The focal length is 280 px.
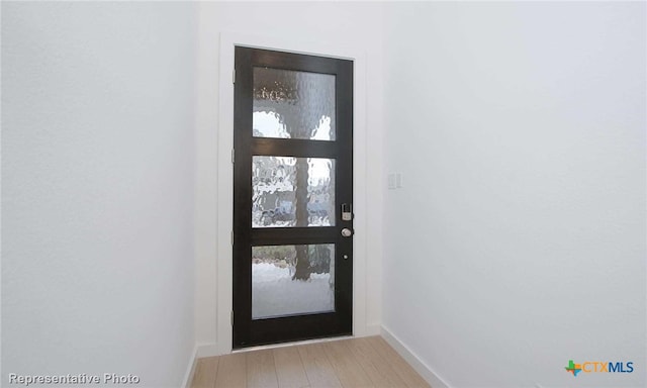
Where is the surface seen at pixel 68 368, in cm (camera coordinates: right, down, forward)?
(-55, 37, 59)

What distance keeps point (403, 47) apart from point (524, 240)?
1.62 metres

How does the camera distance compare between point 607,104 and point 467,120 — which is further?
point 467,120

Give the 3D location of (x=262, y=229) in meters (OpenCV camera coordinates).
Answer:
(-0.46, 0.27, 2.10)

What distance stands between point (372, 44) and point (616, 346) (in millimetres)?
2348

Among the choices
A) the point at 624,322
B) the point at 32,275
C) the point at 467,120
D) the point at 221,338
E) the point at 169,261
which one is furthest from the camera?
the point at 221,338

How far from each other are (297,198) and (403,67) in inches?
50.6

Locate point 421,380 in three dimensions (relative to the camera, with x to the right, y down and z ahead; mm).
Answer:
(608, 1162, 1729)

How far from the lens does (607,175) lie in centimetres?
91

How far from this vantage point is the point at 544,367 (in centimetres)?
109

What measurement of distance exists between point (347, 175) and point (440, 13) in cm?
123

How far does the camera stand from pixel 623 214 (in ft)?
2.86

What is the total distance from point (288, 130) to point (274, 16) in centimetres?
88

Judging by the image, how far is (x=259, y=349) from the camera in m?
2.05

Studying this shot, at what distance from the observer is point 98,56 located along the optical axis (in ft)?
2.27

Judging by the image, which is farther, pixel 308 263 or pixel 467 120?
pixel 308 263

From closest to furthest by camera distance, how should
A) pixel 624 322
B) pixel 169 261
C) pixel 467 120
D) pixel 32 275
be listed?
pixel 32 275 → pixel 624 322 → pixel 169 261 → pixel 467 120

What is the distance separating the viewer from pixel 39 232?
521 millimetres

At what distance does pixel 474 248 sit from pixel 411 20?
1653 mm

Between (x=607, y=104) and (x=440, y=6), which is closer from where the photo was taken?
(x=607, y=104)

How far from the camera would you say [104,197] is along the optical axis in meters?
0.71

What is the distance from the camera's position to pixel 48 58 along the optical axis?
1.77 ft

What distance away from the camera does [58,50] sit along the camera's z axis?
565mm
